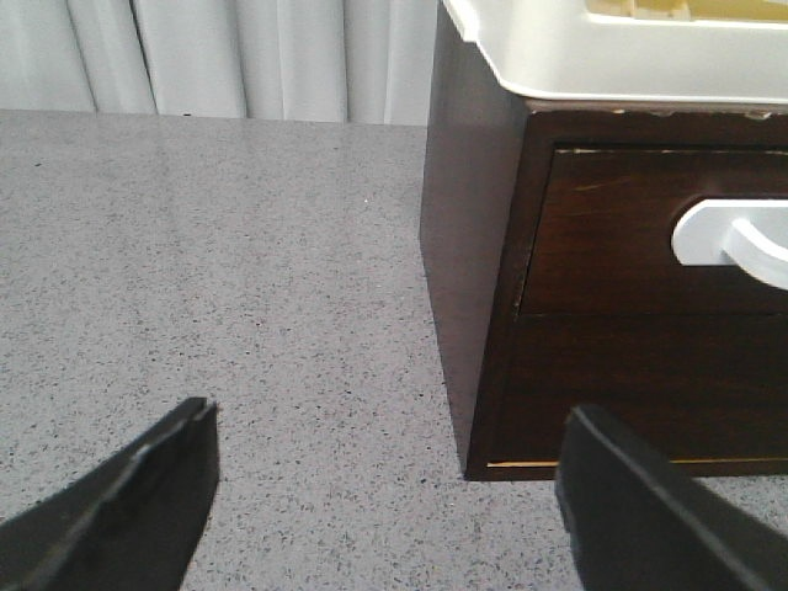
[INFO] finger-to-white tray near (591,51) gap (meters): 0.16
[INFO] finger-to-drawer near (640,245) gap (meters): 0.17
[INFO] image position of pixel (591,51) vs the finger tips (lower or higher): higher
